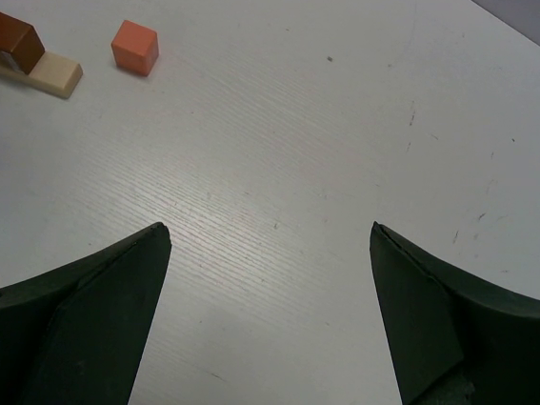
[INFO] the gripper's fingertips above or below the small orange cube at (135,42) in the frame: below
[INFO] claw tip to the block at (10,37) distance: 271 mm
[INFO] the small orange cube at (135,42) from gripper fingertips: 255 mm
